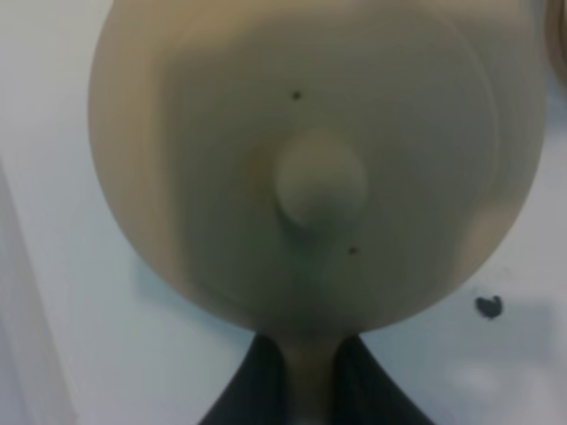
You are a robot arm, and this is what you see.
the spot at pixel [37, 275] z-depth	33.0 cm
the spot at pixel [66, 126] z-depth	29.9 cm
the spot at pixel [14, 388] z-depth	34.3 cm
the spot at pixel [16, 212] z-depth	32.9 cm
